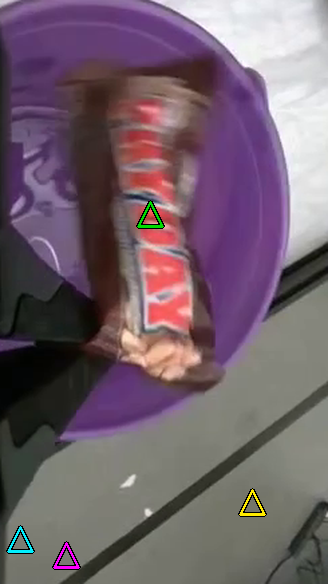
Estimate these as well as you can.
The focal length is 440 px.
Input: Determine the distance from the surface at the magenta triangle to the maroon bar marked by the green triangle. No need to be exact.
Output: The direct distance between the surface at the magenta triangle and the maroon bar marked by the green triangle works out to 1565 millimetres.
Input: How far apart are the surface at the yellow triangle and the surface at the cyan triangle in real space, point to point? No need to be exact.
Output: The straight-line distance between the surface at the yellow triangle and the surface at the cyan triangle is 937 millimetres.
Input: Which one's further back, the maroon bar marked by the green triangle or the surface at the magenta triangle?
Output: Comparing the maroon bar marked by the green triangle with the surface at the magenta triangle, the object at greater depth is the surface at the magenta triangle.
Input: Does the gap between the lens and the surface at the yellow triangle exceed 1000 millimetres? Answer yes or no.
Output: yes
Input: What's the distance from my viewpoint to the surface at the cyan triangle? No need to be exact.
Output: The camera's distance to the surface at the cyan triangle comes out to 1277 millimetres.
